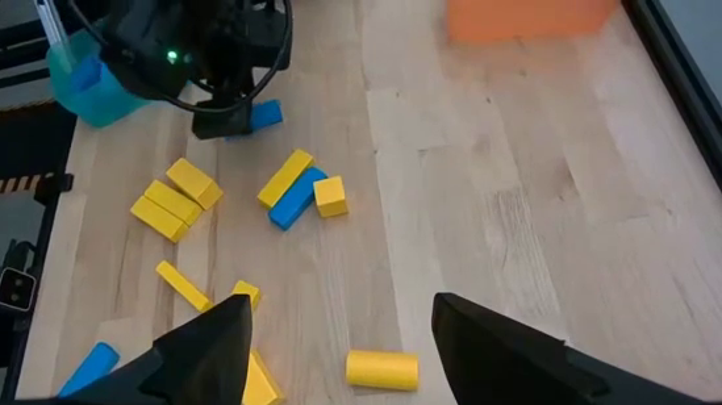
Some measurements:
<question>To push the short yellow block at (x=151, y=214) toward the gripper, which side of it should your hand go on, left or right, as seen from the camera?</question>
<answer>left</answer>
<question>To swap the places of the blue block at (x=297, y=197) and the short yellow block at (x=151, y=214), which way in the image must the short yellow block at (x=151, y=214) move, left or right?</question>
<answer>right</answer>
